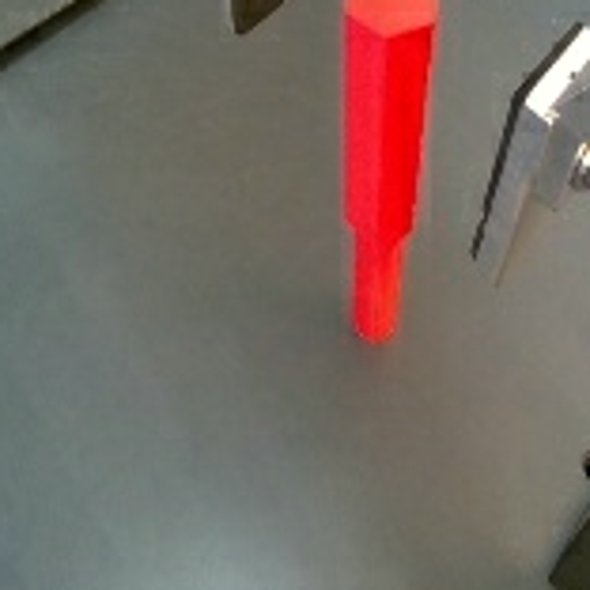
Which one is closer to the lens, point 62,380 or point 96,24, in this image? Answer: point 62,380
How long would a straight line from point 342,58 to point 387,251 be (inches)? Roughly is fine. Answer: 5
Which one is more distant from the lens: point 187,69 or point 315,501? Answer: point 187,69
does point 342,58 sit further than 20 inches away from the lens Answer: No
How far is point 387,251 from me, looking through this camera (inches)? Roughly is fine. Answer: 7
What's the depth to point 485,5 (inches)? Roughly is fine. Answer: 11
